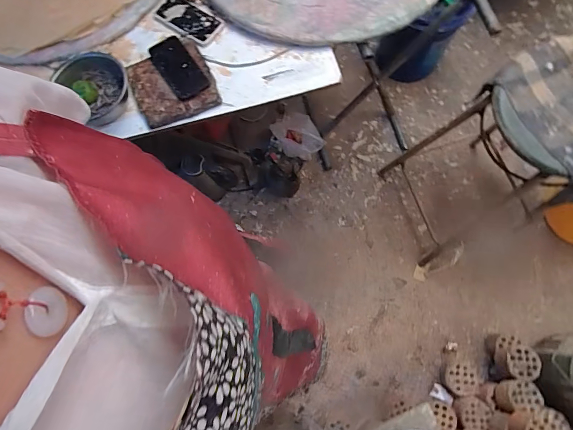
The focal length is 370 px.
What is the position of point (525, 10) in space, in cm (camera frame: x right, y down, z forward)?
(106.0, -90.5, 162.4)

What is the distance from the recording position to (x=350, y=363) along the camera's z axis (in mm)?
1287

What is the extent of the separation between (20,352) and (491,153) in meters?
1.562

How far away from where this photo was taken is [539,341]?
51.66 inches

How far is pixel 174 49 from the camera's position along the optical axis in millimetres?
842

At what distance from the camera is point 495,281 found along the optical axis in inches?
51.65

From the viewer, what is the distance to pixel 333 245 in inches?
55.56

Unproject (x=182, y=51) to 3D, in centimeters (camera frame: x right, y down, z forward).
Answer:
(-23.9, -37.5, 84.0)

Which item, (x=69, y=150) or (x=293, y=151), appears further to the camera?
(x=293, y=151)

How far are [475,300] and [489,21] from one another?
90.3cm

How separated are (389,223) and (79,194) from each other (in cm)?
132.8

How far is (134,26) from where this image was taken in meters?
0.883

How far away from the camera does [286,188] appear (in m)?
1.451

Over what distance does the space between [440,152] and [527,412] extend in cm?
91.6

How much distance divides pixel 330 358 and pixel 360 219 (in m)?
0.523

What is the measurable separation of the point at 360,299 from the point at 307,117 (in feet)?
2.385

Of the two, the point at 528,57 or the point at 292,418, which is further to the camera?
the point at 292,418

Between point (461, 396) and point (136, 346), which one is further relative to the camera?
point (461, 396)

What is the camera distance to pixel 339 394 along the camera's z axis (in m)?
1.264

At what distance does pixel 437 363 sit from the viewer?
125.5 cm

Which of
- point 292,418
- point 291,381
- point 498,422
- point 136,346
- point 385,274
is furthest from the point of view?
point 385,274

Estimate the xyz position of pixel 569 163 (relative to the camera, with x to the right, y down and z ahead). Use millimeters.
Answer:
(605, -109, 787)

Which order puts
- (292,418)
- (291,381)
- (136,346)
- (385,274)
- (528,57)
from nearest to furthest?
1. (136,346)
2. (291,381)
3. (528,57)
4. (292,418)
5. (385,274)
